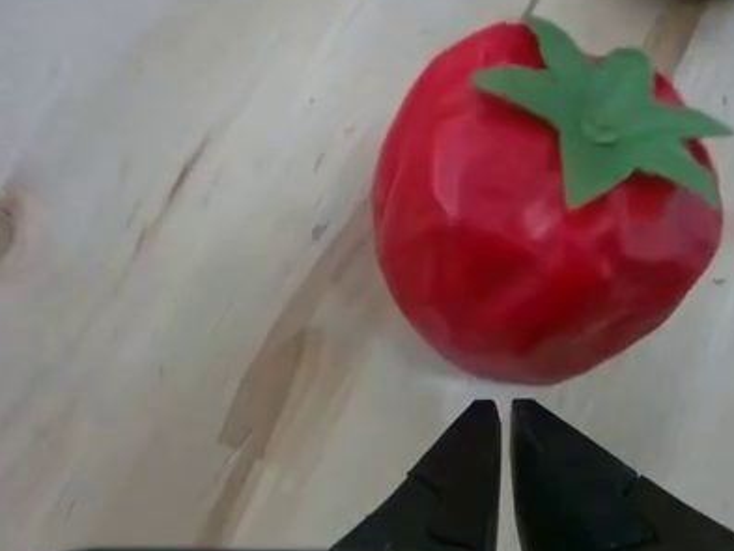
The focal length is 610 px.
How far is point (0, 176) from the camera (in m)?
0.129
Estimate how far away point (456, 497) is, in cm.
6.8
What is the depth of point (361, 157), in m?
0.146
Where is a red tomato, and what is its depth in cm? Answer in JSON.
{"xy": [540, 208], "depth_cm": 8.8}
